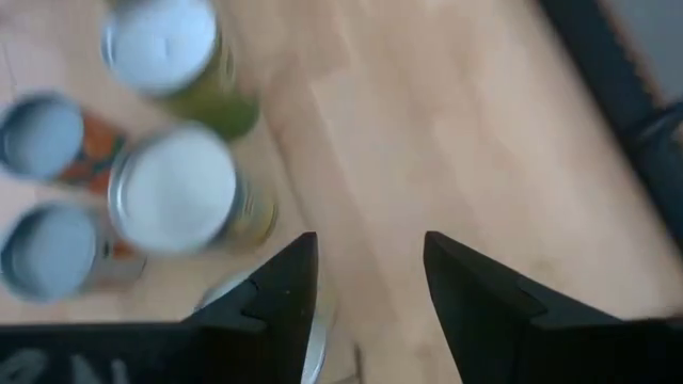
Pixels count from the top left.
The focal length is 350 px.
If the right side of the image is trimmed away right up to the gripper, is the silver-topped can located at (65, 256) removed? No
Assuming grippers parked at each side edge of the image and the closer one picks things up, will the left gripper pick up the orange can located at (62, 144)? Yes
